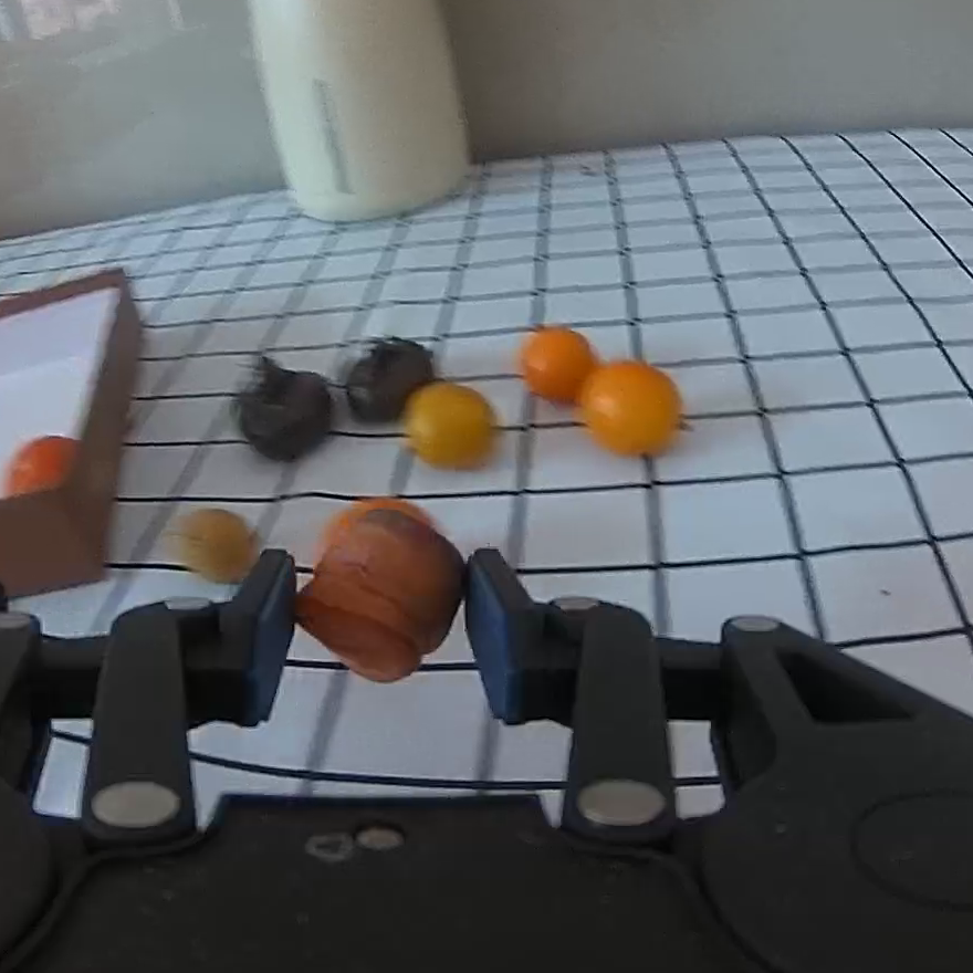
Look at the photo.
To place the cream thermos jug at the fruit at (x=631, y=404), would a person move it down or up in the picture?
down
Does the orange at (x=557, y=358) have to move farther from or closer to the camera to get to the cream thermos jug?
farther
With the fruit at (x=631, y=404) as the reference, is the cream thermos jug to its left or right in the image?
left
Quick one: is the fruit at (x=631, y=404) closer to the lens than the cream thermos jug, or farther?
closer
